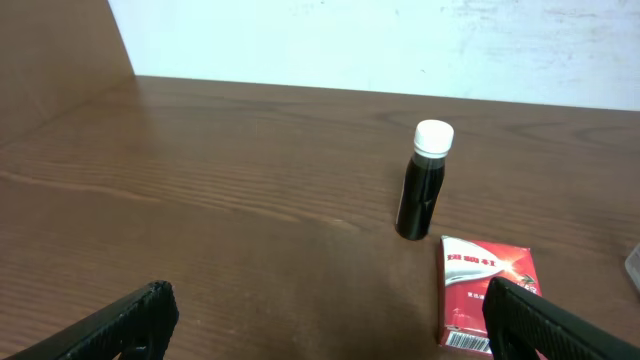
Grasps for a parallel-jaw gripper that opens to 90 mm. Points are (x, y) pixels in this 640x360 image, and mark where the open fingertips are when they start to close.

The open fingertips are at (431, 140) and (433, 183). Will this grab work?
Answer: Yes

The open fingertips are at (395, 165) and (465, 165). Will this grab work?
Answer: Yes

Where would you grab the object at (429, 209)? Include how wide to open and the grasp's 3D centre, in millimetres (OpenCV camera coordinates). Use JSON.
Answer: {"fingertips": [[398, 154], [459, 166]], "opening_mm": 50, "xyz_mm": [89, -17, 272]}

